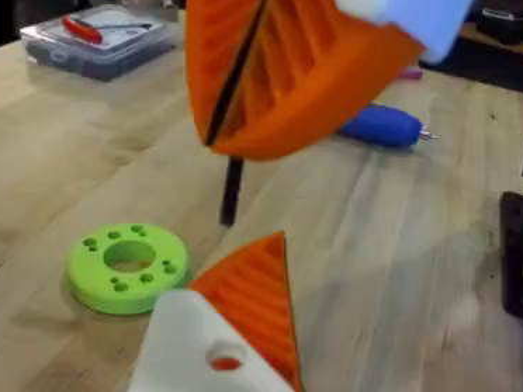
**depth from camera for the blue screwdriver
Reply in plain English.**
The range from the camera to the blue screwdriver is 61.2 centimetres.

**How about the green disc near (128, 264), does it exceed 10 centimetres across?**
No

**From where this photo was taken, how far away is the green disc near (128, 264)? Reply in plain English.**
Relative to the camera, the green disc near (128, 264) sits at a depth of 40.1 centimetres.

